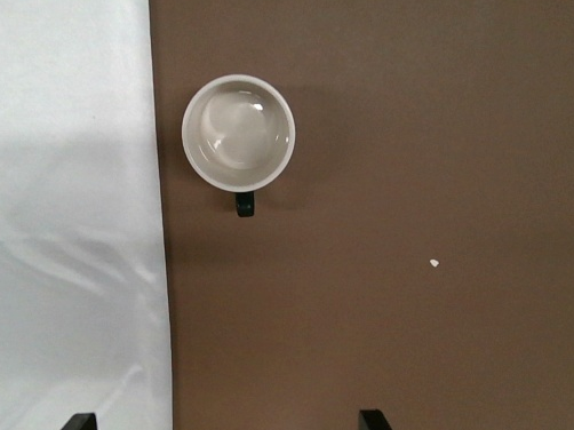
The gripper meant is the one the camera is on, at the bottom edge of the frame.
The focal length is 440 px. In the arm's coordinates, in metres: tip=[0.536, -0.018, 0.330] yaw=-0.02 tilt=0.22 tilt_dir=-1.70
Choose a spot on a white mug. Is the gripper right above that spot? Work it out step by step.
White mug: pixel (238, 134)
Going straight down, the gripper lands at: (252, 210)
Offset right in the picture: about -0.014 m
Offset up in the picture: about 0.080 m
Picture right, in the arm's axes = (cos(yaw), sin(yaw)) = (cos(-0.02), sin(-0.02)) = (1.000, -0.020)
Picture up, in the arm's axes = (-sin(yaw), cos(yaw)) = (0.020, 1.000)
Move = offset right * picture right + offset up * picture up = -0.014 * (1.000, -0.020) + 0.080 * (0.020, 1.000) = (-0.012, 0.080) m
New position = tip + move = (0.536, -0.018) + (-0.012, 0.080) = (0.524, 0.062) m
Distance to move = sqrt((-0.012)^2 + 0.080^2) = 0.081 m
Lined up (within 0.02 m)? 0.081 >= 0.02, so no
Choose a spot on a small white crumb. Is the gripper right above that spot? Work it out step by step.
Small white crumb: pixel (435, 263)
Going straight down, the gripper lands at: (252, 210)
Offset right in the picture: about 0.204 m
Offset up in the picture: about -0.063 m
Picture right, in the arm's axes = (cos(yaw), sin(yaw)) = (cos(-0.02), sin(-0.02)) = (1.000, -0.020)
Picture up, in the arm's axes = (-sin(yaw), cos(yaw)) = (0.020, 1.000)
Move = offset right * picture right + offset up * picture up = 0.204 * (1.000, -0.020) + (-0.063) * (0.020, 1.000) = (0.203, -0.067) m
New position = tip + move = (0.536, -0.018) + (0.203, -0.067) = (0.739, -0.085) m
Distance to move = sqrt(0.203^2 + (-0.067)^2) = 0.214 m
Lined up (within 0.02 m)? 0.214 >= 0.02, so no
